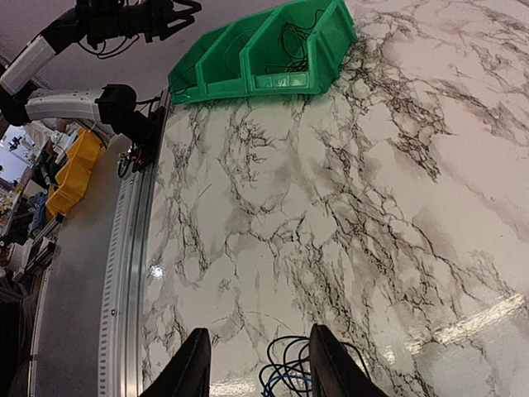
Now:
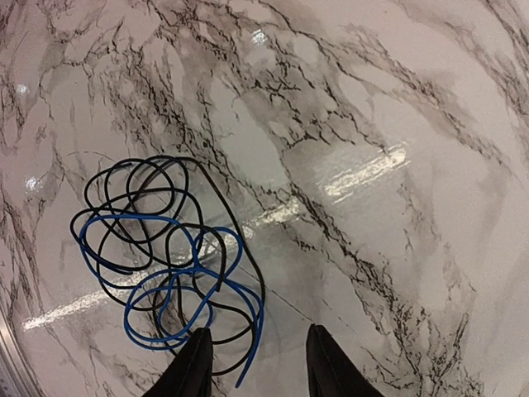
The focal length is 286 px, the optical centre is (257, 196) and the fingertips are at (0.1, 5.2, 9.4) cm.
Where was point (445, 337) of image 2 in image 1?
out of view
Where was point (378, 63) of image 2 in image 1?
[490, 284]
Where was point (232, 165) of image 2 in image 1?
[379, 353]
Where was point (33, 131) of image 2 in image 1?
[217, 280]
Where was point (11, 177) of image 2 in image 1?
[186, 306]
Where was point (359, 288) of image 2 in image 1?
out of view
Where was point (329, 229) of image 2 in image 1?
out of view
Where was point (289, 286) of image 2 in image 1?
out of view
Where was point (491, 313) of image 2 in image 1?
out of view
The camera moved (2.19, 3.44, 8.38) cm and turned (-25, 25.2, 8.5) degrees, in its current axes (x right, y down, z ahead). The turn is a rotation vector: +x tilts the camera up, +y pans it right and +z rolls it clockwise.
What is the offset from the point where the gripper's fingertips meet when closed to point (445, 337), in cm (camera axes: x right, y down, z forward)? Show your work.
In image 1: out of view, so can't triangulate
Depth ≈ 12.4 cm
Right of the camera ≈ 10.6 cm
Down from the camera ≈ 8.0 cm
Offset = (right, down, depth) - fingertips = (10.6, 8.0, 12.4) - (0.1, 5.2, 9.4) = (10.5, 2.8, 3.0) cm
Between the fingers? no
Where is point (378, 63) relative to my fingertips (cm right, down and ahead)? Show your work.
In image 1: (490, 284)
Lens distortion: too large to triangulate
Depth ≈ 13.9 cm
Right of the camera ≈ 6.8 cm
Down from the camera ≈ -7.5 cm
Offset = (right, down, depth) - fingertips = (6.8, -7.5, 13.9) - (0.1, 5.2, 9.4) = (6.7, -12.7, 4.5) cm
Between the fingers? no
